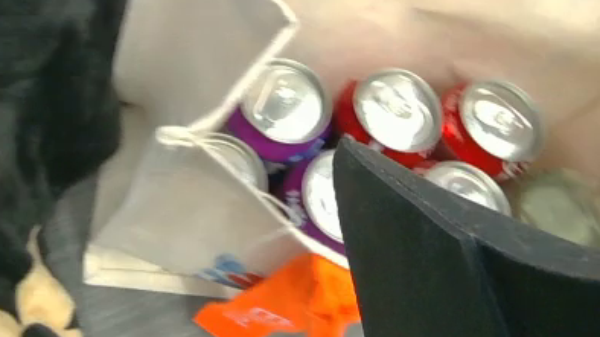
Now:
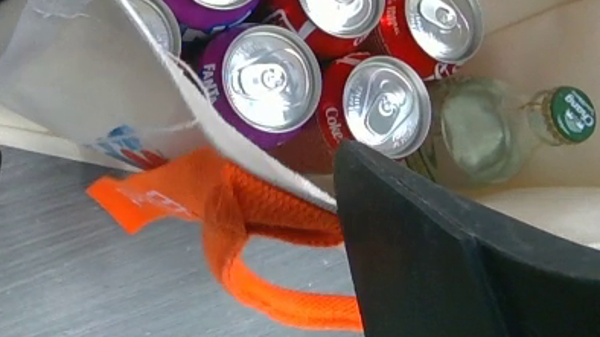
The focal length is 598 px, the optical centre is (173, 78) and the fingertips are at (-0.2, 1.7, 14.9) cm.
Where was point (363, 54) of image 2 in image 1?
[431, 162]
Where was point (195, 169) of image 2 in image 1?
[291, 277]
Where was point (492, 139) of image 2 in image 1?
[581, 226]
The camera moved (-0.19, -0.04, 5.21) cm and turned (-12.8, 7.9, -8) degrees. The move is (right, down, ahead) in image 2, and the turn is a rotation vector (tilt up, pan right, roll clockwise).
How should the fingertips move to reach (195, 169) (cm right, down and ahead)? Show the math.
In image 1: (291, 277)
Lens distortion: small, but the shift is too small to rely on once the turn is undone
Depth by eye ≈ 19.3 cm
Right of the camera = (x - centre x) × depth / focal length = (195 - 173) × 19.3 / 598 = 0.7 cm
Down from the camera = (y - centre y) × depth / focal length = (169 - 78) × 19.3 / 598 = 2.9 cm
Offset = (right, down, depth) - fingertips = (0.7, 2.9, 19.3) - (-0.2, 1.7, 14.9) = (0.9, 1.2, 4.4) cm
Between the fingers? no
